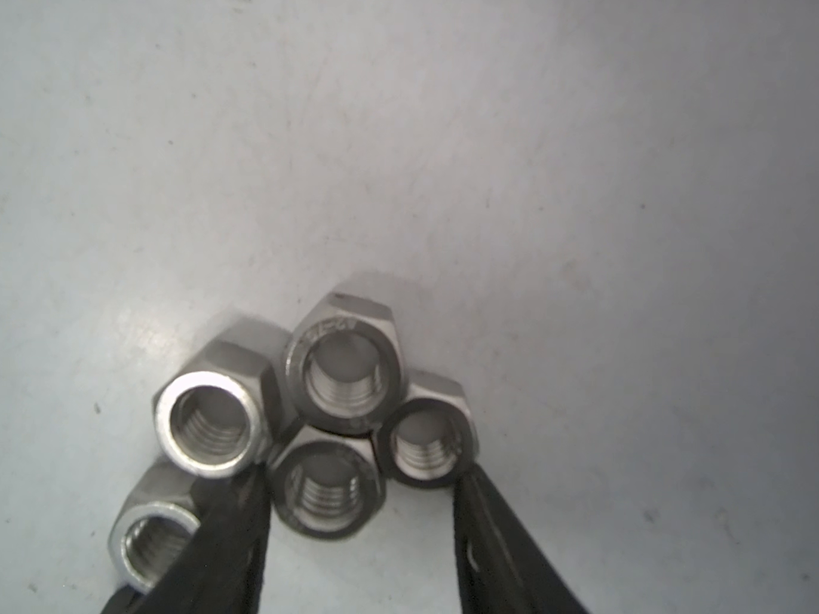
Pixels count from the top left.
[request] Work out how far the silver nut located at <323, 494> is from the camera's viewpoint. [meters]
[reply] 0.089 m
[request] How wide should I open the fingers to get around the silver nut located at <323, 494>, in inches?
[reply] 1.0 in
